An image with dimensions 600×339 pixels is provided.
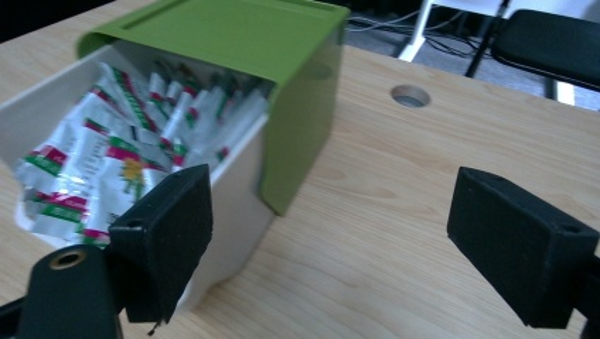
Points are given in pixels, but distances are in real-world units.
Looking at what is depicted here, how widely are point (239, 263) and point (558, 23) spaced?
1294 millimetres

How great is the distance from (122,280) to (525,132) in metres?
0.413

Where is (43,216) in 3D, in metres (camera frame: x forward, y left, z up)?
(0.163, 0.137, -0.025)

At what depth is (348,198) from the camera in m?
0.274

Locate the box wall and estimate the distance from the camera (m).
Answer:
(237, 212), 0.180 m

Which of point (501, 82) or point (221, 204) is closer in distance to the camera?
point (221, 204)

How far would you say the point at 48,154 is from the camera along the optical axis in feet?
0.570

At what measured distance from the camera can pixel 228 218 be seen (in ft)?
0.568

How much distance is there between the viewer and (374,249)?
0.241m

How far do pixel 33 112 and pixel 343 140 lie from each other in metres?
0.250

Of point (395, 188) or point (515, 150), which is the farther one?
point (515, 150)

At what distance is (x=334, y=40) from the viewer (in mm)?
231

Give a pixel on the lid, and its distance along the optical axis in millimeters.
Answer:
[234, 36], 208 millimeters

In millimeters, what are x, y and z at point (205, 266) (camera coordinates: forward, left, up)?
(171, 52, -54)

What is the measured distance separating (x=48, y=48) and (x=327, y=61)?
17.48 inches

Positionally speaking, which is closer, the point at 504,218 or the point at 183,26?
the point at 504,218

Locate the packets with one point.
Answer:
(99, 163)

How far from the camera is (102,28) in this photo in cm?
20.0

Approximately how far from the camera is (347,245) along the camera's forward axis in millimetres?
243

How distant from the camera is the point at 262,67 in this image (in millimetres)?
176
